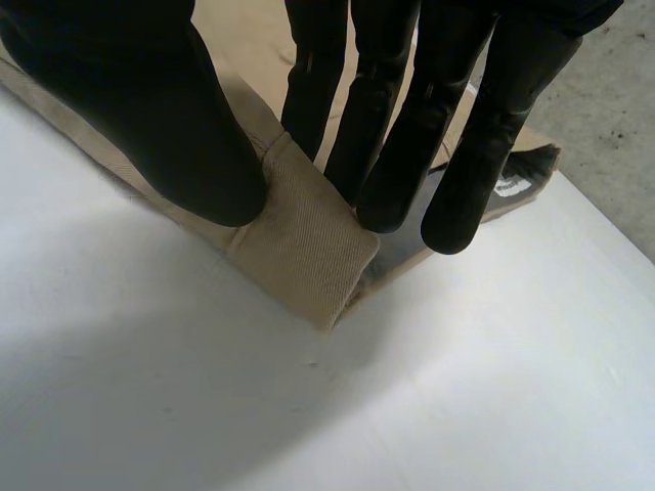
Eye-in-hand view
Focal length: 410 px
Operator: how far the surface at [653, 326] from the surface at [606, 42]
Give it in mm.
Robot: ~393 millimeters
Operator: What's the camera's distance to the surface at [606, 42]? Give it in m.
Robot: ~0.509 meters
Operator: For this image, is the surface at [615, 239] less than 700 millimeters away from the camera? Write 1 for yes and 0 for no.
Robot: 1
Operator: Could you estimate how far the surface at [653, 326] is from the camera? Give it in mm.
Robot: ~309 millimeters
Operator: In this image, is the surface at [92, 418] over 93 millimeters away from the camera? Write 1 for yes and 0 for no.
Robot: 1
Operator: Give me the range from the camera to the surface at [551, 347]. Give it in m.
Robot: ~0.226 meters
